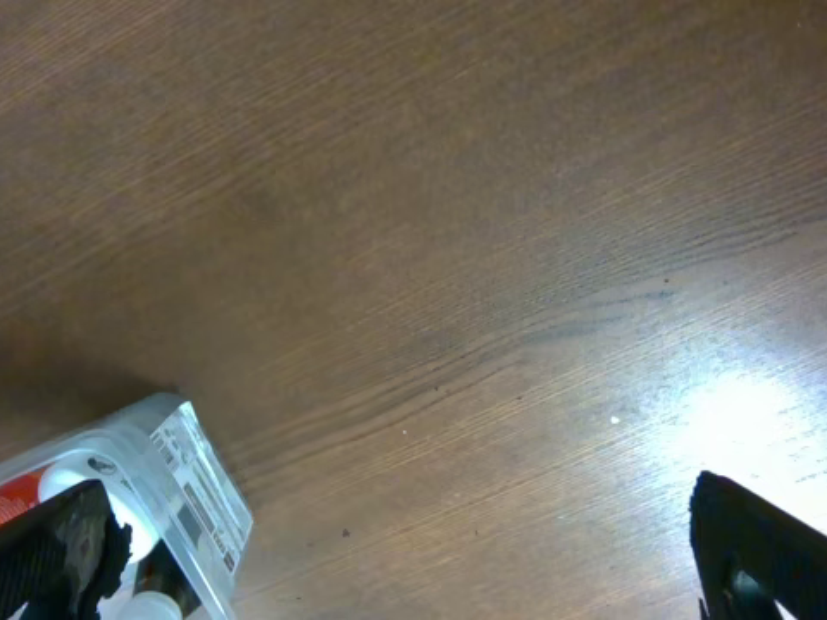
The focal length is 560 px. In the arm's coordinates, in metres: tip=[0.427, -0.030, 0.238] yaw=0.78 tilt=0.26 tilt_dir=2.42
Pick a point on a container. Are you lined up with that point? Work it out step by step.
Container: at (188, 507)
Where the gripper would land: (391, 296)
Error right in the image ≈ -0.106 m
Error up in the image ≈ -0.102 m
Image right, in the arm's axes = (cos(yaw), sin(yaw)) = (cos(0.78), sin(0.78)) = (0.711, 0.703)
Image up, in the arm's axes = (-sin(yaw), cos(yaw)) = (-0.703, 0.711)
Move = error right · image right + error up · image up = -0.106 · (0.711, 0.703) + (-0.102) · (-0.703, 0.711) = (-0.004, -0.147) m
Goal = tip + move = (0.427, -0.030) + (-0.004, -0.147) = (0.423, -0.177) m
Distance to move = √((-0.004)² + (-0.147)²) = 0.147 m
Lined up (within 0.02 m)? 0.147 ≥ 0.02, so no
